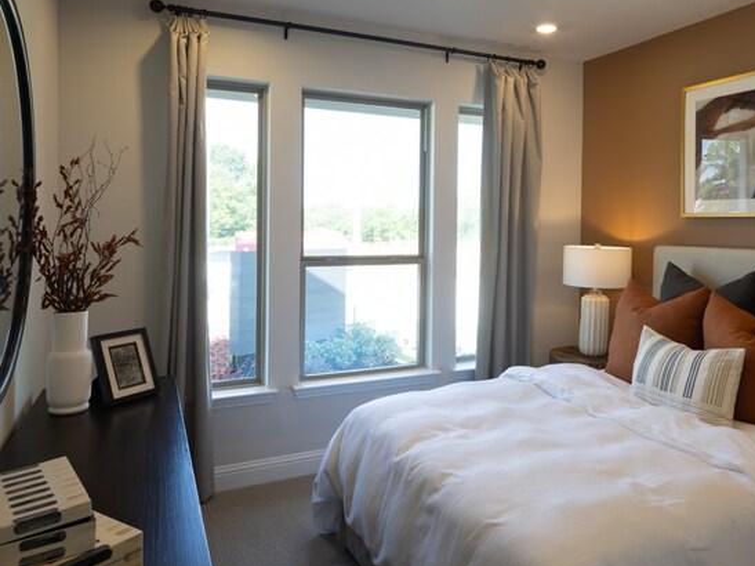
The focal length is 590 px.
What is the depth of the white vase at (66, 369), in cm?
196.0
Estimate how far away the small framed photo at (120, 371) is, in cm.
218.4
